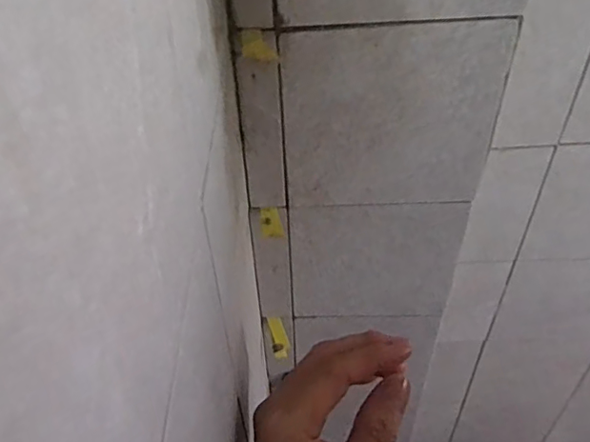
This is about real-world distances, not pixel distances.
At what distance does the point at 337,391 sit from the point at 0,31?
26.4cm

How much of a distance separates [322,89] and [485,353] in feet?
1.630

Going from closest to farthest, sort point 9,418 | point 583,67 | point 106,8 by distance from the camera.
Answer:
1. point 9,418
2. point 106,8
3. point 583,67

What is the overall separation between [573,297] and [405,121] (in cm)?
38.9

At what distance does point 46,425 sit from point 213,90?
20.7 centimetres

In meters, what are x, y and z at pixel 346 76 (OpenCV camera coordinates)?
(0.034, -0.097, 0.364)

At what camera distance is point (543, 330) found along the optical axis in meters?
0.689

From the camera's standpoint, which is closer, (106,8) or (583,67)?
(106,8)

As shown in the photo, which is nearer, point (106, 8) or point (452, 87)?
point (106, 8)

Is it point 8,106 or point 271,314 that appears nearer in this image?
point 8,106

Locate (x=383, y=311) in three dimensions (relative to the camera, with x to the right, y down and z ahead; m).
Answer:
(0.088, 0.091, 0.542)

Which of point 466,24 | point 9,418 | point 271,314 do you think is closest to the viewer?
point 9,418

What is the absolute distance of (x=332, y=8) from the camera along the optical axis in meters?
0.332

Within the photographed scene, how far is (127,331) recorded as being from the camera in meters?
0.116

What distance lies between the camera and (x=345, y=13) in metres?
0.334

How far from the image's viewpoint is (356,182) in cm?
42.5

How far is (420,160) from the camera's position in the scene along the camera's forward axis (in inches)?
16.17

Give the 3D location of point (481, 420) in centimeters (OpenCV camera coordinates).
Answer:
(28.6, 30.6, 83.8)

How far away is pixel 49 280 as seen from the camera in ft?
0.259

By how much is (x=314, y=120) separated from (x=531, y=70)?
192 millimetres

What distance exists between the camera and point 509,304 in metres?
0.645

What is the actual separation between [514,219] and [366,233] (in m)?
0.182

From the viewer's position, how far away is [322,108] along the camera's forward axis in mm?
381
